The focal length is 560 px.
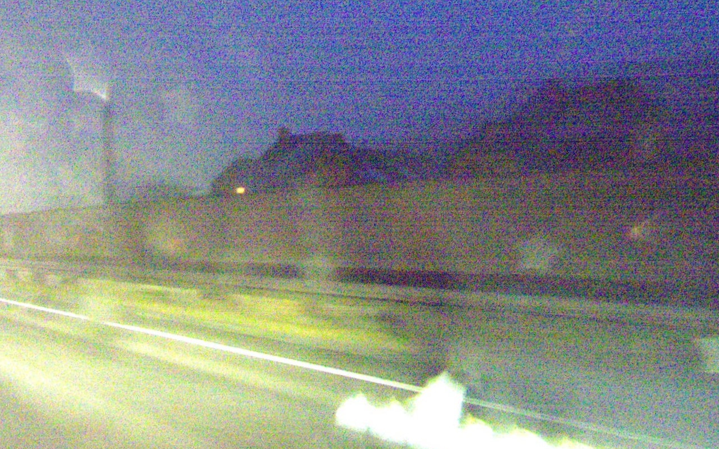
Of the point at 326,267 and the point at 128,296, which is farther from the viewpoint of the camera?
the point at 128,296

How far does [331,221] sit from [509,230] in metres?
3.03

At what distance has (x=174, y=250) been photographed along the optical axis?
12020 millimetres

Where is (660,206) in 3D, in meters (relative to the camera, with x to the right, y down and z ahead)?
(3.15, -0.19, 5.98)

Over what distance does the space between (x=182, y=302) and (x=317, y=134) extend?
157ft

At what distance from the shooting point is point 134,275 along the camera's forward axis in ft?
36.0

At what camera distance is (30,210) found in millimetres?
17844

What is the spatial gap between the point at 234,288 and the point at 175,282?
1.67 meters

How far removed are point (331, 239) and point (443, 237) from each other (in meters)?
2.08

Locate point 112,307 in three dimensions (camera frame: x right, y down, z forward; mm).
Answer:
(-5045, 1647, 11362)

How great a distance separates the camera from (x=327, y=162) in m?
56.5

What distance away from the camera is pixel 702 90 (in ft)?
18.4

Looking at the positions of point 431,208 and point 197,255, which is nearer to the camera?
point 431,208

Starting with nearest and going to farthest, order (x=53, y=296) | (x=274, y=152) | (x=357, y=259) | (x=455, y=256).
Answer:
(x=455, y=256) → (x=357, y=259) → (x=53, y=296) → (x=274, y=152)

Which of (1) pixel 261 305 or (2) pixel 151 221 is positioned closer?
(1) pixel 261 305

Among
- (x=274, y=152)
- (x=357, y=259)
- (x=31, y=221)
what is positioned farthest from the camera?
(x=274, y=152)

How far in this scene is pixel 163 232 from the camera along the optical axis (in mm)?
12317

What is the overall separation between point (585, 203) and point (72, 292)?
1165cm

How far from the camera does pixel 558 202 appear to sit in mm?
6657

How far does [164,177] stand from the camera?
67.1 m

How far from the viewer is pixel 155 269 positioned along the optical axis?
493 inches

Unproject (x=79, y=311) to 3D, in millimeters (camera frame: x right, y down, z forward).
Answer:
(-5458, 1658, 10795)

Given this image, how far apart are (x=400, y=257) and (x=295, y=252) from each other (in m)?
2.19
